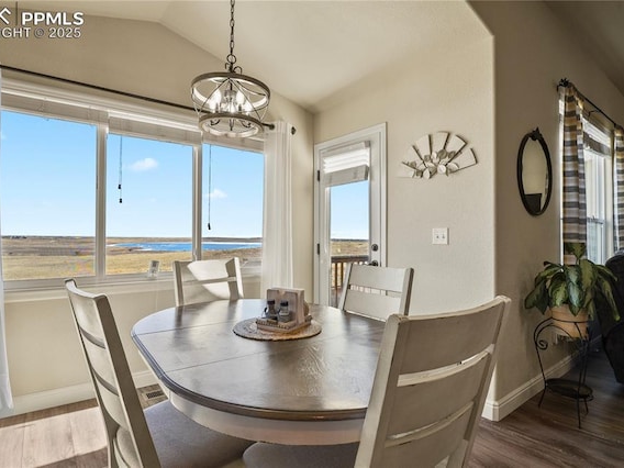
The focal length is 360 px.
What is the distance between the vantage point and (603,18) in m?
3.12

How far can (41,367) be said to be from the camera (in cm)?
241

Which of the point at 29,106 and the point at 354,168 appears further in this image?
the point at 354,168

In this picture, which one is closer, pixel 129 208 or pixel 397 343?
pixel 397 343

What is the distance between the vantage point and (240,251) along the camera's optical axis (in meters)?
3.50

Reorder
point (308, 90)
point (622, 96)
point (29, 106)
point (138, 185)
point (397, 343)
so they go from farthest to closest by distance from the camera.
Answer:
point (622, 96)
point (308, 90)
point (138, 185)
point (29, 106)
point (397, 343)

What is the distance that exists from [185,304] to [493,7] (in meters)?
2.71

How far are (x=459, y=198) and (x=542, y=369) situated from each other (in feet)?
4.72

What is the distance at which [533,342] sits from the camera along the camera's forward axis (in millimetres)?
2801

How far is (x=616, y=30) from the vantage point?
330cm

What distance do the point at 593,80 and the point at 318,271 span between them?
3.41 meters

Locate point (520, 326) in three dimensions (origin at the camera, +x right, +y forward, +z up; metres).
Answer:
(1.49, 2.65, -0.67)

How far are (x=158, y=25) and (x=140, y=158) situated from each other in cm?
111

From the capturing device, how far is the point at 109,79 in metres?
2.69

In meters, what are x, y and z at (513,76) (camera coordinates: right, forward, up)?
(1.40, 2.56, 1.09)

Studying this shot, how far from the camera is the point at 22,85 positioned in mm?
2337

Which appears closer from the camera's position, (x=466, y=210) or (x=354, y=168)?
(x=466, y=210)

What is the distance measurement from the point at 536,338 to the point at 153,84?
3.62 meters

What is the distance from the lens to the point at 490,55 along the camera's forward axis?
239 centimetres

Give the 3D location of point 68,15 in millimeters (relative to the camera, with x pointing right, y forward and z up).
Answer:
(-1747, 2513, 1564)

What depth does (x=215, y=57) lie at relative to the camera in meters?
3.28

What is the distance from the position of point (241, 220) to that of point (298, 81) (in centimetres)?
142

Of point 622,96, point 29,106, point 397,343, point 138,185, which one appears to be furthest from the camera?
point 622,96
